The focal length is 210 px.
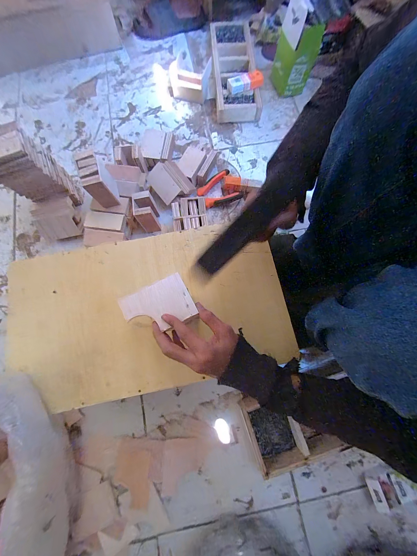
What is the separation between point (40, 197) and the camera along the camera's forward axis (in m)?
0.53

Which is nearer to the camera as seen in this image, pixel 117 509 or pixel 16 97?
pixel 117 509

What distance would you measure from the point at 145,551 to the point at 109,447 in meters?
0.21

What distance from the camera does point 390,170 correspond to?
1.117 feet

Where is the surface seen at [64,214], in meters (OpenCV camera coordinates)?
(-0.365, -0.161, 0.534)

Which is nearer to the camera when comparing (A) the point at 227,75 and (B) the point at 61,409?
(B) the point at 61,409

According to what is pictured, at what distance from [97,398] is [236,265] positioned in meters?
0.35

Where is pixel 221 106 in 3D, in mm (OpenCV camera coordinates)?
(38, -512, 629)

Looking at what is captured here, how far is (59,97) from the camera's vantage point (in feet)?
2.25

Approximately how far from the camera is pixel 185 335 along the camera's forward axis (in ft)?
0.97

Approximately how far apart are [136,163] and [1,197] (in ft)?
1.37

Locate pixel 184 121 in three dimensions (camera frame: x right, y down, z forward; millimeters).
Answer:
(-76, -493, 664)

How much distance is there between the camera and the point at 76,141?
2.153 feet

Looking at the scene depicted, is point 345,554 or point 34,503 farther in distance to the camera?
point 345,554

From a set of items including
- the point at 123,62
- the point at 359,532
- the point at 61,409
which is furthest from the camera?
the point at 123,62

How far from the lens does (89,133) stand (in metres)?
0.66

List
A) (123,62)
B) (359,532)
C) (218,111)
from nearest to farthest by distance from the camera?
(359,532)
(218,111)
(123,62)

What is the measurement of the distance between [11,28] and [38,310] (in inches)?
37.37

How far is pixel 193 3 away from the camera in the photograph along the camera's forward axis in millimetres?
743

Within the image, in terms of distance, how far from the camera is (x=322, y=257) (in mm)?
412

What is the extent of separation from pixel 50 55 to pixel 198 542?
59.39 inches

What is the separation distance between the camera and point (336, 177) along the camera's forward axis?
360 mm

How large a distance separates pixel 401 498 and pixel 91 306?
73.1 centimetres
